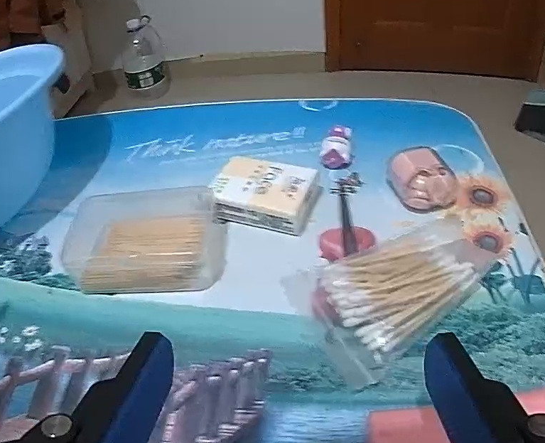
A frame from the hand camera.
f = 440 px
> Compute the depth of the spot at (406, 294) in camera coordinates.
About 0.215 m.
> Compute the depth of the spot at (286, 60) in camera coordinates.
About 1.663 m.
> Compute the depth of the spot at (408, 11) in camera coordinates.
About 1.449 m.
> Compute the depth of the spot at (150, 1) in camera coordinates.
About 1.524 m.
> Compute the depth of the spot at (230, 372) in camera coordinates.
About 0.210 m.
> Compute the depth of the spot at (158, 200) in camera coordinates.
About 0.316 m.
